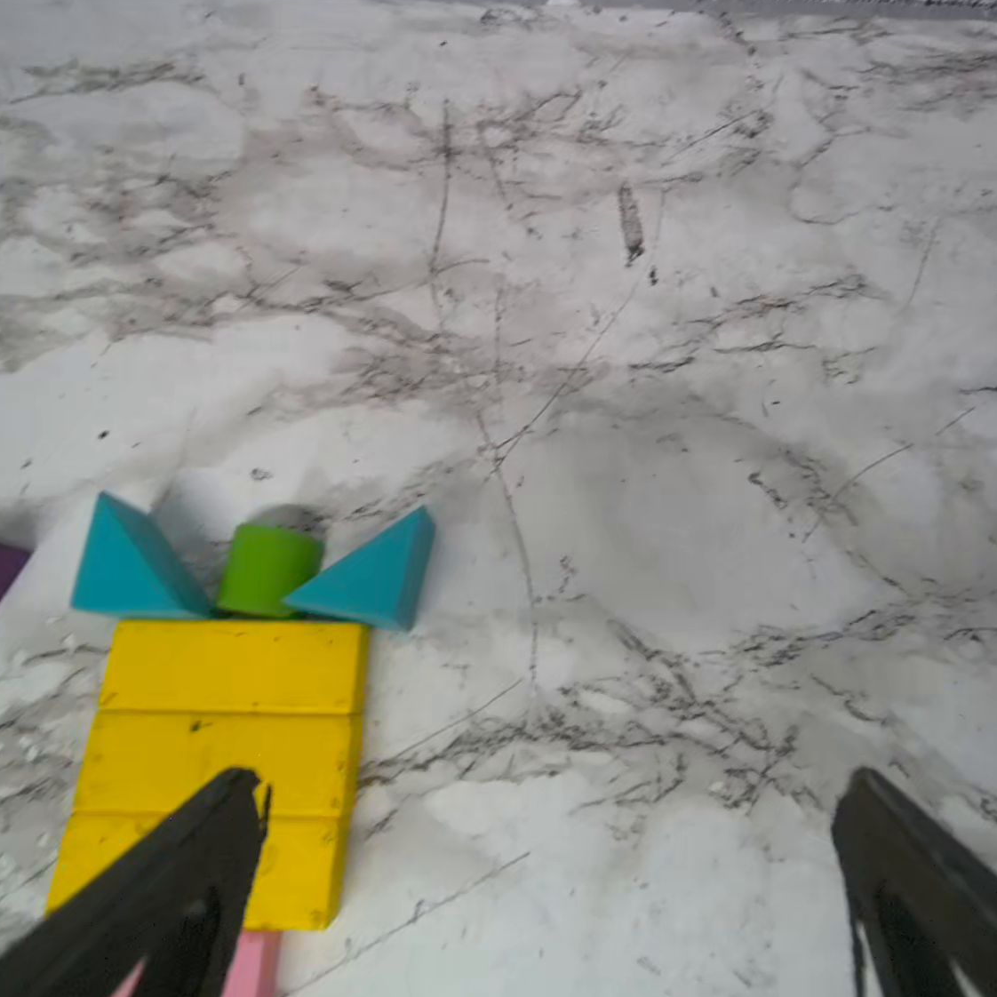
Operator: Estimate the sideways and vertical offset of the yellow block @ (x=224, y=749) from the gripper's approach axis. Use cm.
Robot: left: 11.5 / down: 8.3
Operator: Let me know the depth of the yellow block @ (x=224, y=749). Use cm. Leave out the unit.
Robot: 20.6
